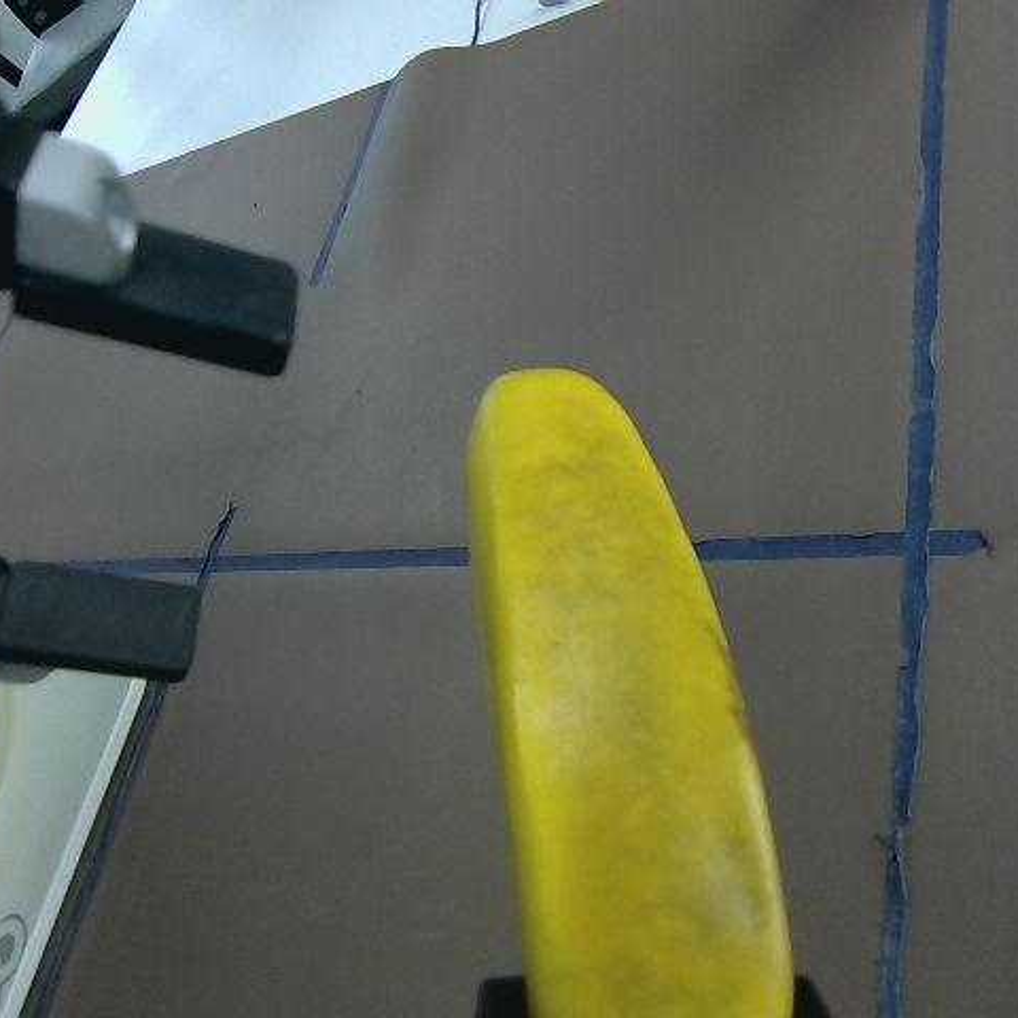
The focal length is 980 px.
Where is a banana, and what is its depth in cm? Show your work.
Pixel: (637, 811)
Endpoints: (497, 714), (735, 683)
Apparent size = √((735 - 497)² + (714 - 683)²) = 240 px
Physical size ≈ 3.3 cm
Distance = focal length · physical size / apparent size = 980 · 3.3 / 240 = 13.5 cm
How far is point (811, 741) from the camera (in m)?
0.356
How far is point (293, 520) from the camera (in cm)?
55.9
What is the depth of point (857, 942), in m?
0.318
